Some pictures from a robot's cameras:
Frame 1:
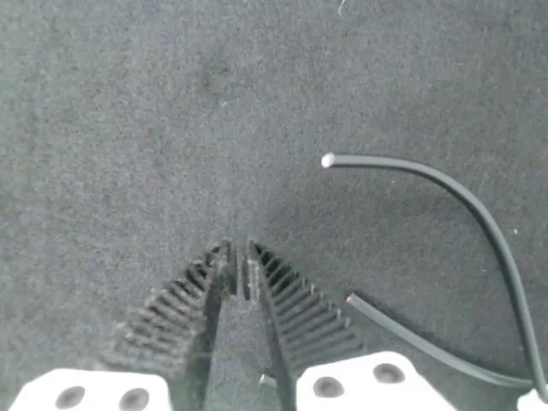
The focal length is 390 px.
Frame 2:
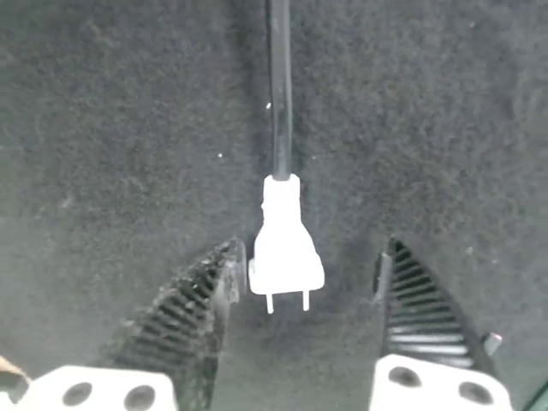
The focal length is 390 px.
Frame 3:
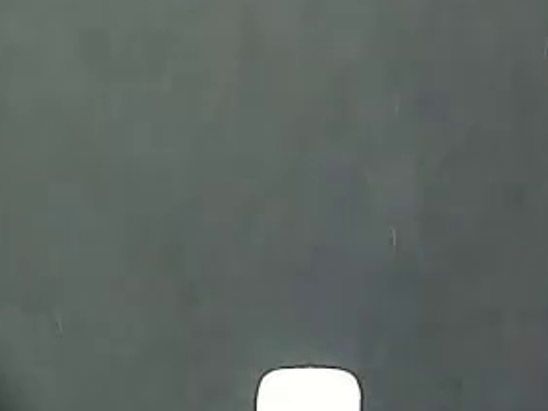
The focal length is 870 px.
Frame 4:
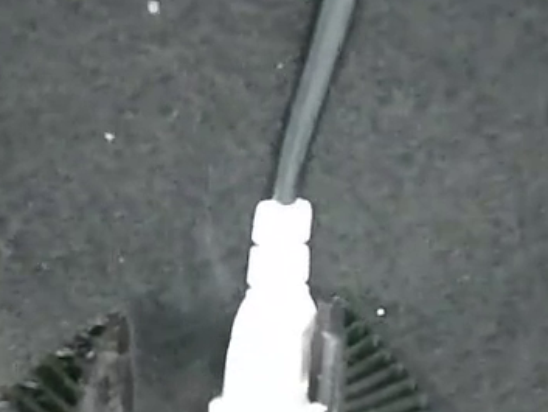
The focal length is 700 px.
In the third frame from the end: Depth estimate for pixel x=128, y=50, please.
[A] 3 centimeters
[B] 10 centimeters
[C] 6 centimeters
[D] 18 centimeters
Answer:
B
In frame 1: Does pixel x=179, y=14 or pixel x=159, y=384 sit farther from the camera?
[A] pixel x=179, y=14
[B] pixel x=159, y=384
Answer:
A
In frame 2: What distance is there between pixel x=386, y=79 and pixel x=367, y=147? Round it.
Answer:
2 centimeters
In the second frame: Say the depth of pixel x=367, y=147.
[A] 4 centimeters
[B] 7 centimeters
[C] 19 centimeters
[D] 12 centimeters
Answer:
D
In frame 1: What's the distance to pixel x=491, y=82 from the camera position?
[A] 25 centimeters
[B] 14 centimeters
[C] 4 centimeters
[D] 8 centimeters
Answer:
B
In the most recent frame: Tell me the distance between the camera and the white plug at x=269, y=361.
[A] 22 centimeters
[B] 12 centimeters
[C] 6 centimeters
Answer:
B
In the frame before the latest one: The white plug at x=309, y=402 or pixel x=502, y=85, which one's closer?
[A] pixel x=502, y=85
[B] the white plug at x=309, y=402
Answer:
B
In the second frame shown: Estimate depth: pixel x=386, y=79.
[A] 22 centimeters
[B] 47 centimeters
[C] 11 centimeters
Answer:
C
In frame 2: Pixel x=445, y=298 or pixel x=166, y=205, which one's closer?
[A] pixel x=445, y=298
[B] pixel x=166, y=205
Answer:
A
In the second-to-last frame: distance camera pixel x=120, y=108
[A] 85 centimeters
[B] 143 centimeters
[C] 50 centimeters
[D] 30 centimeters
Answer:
D
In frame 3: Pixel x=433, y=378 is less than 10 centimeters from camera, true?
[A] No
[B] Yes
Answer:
A
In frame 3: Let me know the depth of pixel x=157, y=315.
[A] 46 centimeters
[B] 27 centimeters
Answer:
B
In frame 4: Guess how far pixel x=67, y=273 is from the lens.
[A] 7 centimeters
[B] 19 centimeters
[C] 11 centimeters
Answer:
C
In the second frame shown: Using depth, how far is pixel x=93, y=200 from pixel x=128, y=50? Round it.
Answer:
5 centimeters
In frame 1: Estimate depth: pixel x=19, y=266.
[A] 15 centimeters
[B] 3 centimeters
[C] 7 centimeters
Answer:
A
